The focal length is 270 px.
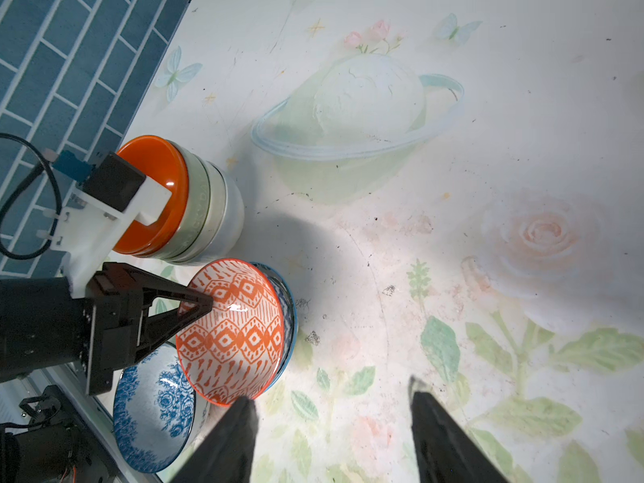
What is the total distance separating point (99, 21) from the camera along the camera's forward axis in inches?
19.80

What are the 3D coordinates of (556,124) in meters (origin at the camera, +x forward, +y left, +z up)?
(0.254, -0.220, 0.102)

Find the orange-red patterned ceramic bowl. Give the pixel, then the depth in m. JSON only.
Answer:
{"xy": [237, 329], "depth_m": 0.264}

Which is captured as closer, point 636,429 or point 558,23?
point 636,429

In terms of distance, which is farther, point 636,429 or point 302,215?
point 302,215

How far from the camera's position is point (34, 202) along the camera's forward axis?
50.3 centimetres

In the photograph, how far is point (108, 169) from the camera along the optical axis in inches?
7.88

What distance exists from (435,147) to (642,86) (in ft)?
0.558

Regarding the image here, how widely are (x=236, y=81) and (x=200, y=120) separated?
0.083 metres

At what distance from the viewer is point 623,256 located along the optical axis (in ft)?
0.695

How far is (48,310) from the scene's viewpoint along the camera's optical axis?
177 millimetres

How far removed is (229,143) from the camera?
16.32 inches

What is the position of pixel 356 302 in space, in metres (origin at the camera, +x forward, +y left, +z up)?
(0.281, -0.036, -0.059)

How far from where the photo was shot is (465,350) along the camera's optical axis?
23.4 cm

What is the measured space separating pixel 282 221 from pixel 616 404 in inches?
13.06

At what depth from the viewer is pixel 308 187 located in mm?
340

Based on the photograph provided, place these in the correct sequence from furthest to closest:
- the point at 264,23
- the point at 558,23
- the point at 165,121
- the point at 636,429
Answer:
1. the point at 165,121
2. the point at 264,23
3. the point at 558,23
4. the point at 636,429

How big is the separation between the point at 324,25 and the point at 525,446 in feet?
1.656
